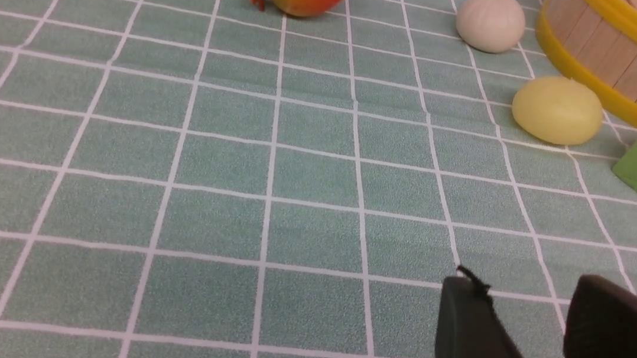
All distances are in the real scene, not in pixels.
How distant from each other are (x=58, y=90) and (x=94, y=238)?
101 mm

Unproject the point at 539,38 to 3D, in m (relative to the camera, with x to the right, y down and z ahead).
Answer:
(0.187, -0.119, 0.455)

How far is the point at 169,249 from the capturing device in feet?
0.78

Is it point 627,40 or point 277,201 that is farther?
point 627,40

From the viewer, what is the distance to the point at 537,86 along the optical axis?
352 millimetres

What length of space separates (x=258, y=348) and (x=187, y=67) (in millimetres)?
185

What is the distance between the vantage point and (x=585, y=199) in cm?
32.9

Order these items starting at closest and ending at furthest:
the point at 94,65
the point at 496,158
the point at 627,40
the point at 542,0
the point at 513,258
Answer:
1. the point at 513,258
2. the point at 94,65
3. the point at 496,158
4. the point at 627,40
5. the point at 542,0

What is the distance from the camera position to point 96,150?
26.6 centimetres

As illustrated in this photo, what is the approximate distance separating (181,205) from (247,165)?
0.04 meters

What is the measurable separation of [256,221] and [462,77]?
0.21 m

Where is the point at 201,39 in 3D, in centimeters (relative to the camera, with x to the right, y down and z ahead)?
(-7.6, -9.1, 34.9)

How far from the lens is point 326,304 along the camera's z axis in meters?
0.24

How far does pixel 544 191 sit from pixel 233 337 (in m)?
0.21

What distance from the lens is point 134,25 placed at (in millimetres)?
343

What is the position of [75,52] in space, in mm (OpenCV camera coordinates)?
(-141, -74, 313)

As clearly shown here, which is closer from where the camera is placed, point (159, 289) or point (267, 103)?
point (159, 289)

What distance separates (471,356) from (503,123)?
30.5 cm

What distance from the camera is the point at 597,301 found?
0.10 metres

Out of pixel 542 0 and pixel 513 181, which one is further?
pixel 542 0

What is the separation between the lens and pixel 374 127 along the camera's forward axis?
329 mm

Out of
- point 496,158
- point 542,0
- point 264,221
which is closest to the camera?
point 264,221

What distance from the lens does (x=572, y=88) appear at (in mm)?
346
